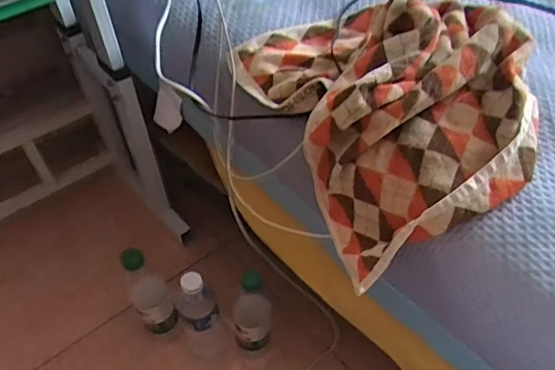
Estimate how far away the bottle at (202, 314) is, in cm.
82.7
